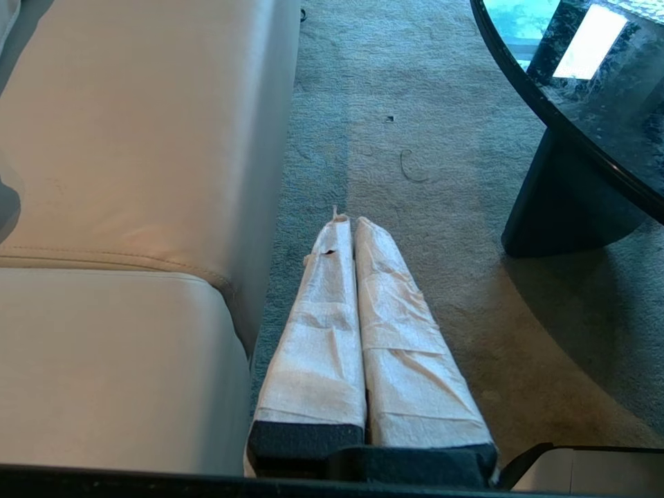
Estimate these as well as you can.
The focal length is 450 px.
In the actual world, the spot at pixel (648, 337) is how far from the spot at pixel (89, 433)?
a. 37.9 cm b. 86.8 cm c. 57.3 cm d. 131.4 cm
b. 86.8 cm
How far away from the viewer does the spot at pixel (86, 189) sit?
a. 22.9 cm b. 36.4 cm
b. 36.4 cm
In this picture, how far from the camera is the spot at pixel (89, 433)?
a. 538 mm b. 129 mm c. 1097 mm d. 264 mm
d. 264 mm
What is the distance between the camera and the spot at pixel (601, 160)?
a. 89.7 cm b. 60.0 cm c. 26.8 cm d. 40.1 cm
d. 40.1 cm
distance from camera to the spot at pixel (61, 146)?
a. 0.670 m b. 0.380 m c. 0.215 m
b. 0.380 m
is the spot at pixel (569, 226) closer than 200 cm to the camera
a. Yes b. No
a. Yes
